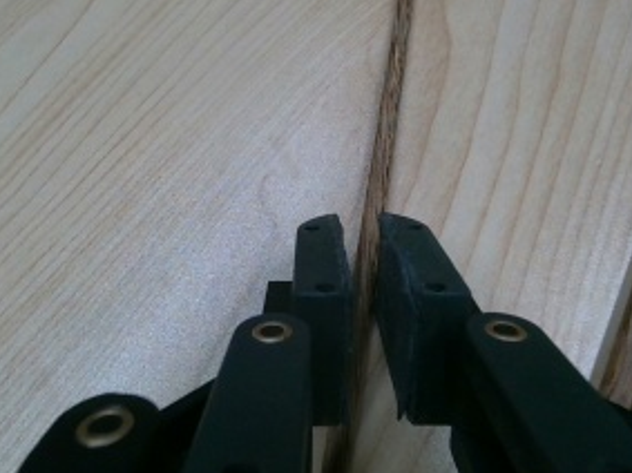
<question>Distance of the spot at <208, 293> from the lens in cm?</question>
<answer>11.2 cm.</answer>
<question>Distance of the spot at <539, 186> from the lens in cm?</question>
<answer>12.3 cm.</answer>
<question>Distance of the spot at <575, 47> from the lens in cm?</question>
<answer>14.2 cm.</answer>
<question>Distance of the spot at <253, 41> from the lens in cm?</question>
<answer>14.5 cm.</answer>
<question>Distance of the spot at <463, 65> from the lens in cm?</question>
<answer>13.9 cm.</answer>
